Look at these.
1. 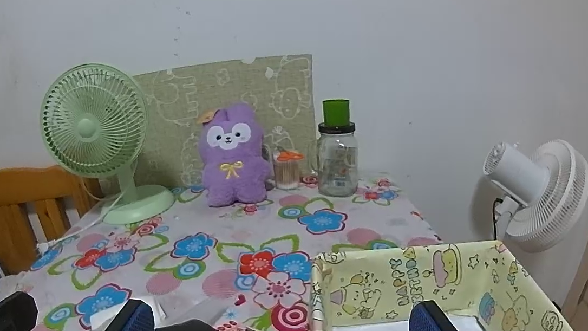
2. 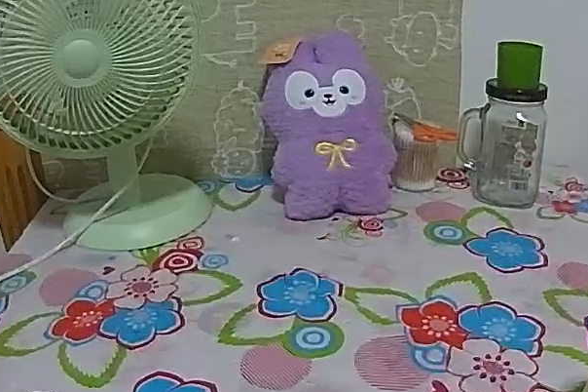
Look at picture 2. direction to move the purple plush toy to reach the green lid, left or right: right
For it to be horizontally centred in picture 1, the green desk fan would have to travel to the right.
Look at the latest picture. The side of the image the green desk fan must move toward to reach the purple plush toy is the right.
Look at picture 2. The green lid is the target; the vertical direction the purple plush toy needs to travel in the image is up.
